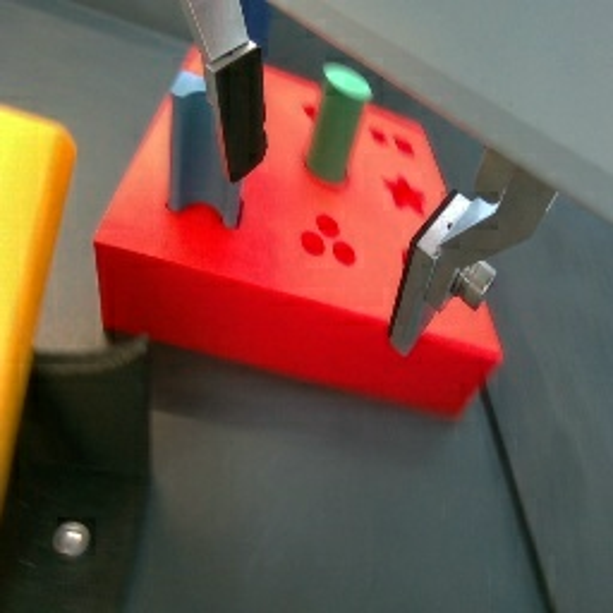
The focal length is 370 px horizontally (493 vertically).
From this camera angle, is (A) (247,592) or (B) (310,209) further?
(B) (310,209)

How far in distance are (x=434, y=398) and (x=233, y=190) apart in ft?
0.52

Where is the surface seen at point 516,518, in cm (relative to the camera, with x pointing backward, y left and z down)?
(-22.0, -12.9, 9.5)

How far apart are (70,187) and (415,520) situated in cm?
28.2

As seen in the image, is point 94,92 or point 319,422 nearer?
point 319,422

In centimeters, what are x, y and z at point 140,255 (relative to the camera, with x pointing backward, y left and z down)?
(-18.4, 7.9, -1.9)

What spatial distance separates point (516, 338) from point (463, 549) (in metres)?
0.12

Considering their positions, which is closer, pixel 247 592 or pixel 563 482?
pixel 247 592

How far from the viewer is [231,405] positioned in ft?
0.69

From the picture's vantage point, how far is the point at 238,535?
174mm

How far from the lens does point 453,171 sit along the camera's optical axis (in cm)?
39.0

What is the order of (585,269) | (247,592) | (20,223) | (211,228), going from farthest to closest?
(585,269) → (211,228) → (247,592) → (20,223)

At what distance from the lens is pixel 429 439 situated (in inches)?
9.21

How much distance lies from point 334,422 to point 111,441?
12.0cm

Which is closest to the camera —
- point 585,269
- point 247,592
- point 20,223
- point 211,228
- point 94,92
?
point 20,223

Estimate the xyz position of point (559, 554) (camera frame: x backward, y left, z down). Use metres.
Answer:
(-0.197, -0.138, 0.099)

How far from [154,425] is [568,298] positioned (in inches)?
10.81

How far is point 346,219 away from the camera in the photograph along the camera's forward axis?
0.25m

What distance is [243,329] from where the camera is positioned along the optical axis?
0.21 metres

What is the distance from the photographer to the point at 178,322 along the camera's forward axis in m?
0.21

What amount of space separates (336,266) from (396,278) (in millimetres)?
39

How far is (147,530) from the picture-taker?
16.5cm

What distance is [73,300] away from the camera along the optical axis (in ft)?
0.71
